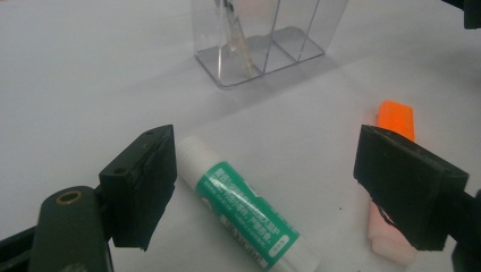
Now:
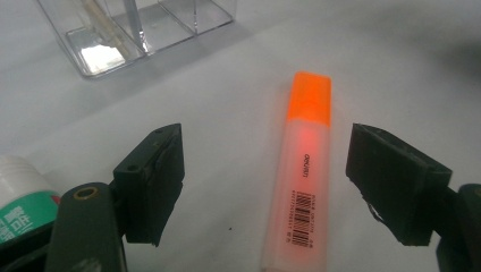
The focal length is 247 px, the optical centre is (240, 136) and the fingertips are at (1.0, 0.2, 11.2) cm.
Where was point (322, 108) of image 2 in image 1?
[407, 132]
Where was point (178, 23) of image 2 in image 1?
[283, 52]
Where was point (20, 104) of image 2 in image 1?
[178, 102]
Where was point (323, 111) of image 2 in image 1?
[409, 134]
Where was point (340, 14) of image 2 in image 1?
[412, 54]
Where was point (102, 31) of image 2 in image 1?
[240, 55]
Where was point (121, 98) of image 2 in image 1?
[248, 105]
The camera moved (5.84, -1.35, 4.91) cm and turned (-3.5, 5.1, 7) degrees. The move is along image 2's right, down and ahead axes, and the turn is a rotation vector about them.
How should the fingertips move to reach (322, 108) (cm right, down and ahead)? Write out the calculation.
Same point in image 1: (407, 132)
Lens distortion: small
Without the rotation = (407, 132) rotated by (3.5, -5.1, -7) degrees = (375, 99)
Shift in x = 375 - 322 = 53 px
Pixels from centre = 375 - 240 = 135 px
Depth = (focal length * move right - pixels from centre * move ahead) / shift = (247 * 5.84 - 135 * 4.91) / 53 = (1442.48 - 662.85) / 53 = 779.63 / 53 = 14.7 cm
Right of the camera = (x - centre x) * depth / focal length = (322 - 240) * 14.7 / 247 = 4.9 cm
Down from the camera = (y - centre y) * depth / focal length = (108 - 136) * 14.7 / 247 = -1.7 cm
From the fingertips = (right, down, depth) - fingertips = (4.9, -1.7, 14.7) - (1.0, 0.2, 11.2) = (3.9, -1.9, 3.5) cm
Is that point where the fingertips would close? no
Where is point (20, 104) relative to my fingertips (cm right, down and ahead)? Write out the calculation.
Same point in image 1: (178, 102)
Lens distortion: small
Without the rotation = (178, 102) rotated by (3.5, -5.1, -7) degrees = (149, 95)
Shift in x = 149 - 20 = 129 px
Pixels from centre = 149 - 240 = -91 px
Depth = (focal length * move right - pixels from centre * move ahead) / shift = (247 * 5.84 - (-91) * 4.91) / 129 = (1442.48 - (-446.81)) / 129 = 1889.29 / 129 = 14.6 cm
Right of the camera = (x - centre x) * depth / focal length = (20 - 240) * 14.6 / 247 = -13.0 cm
Down from the camera = (y - centre y) * depth / focal length = (104 - 136) * 14.6 / 247 = -1.9 cm
From the fingertips = (right, down, depth) - fingertips = (-13.0, -1.9, 14.6) - (1.0, 0.2, 11.2) = (-14.0, -2.1, 3.4) cm
Is that point where the fingertips would close? no
